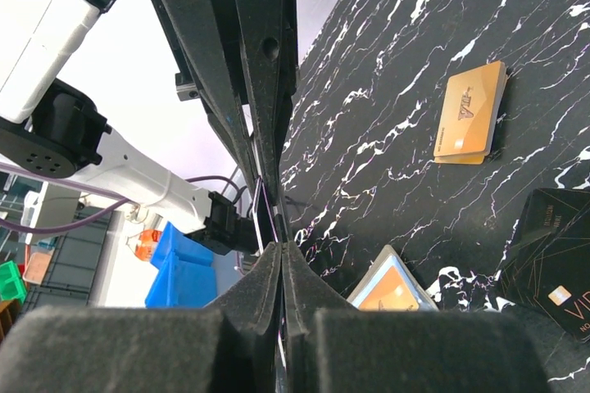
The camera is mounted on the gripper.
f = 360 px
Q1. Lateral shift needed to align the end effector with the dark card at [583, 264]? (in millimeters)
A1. 192 millimeters to the right

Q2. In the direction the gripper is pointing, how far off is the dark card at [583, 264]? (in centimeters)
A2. 2.9 centimeters

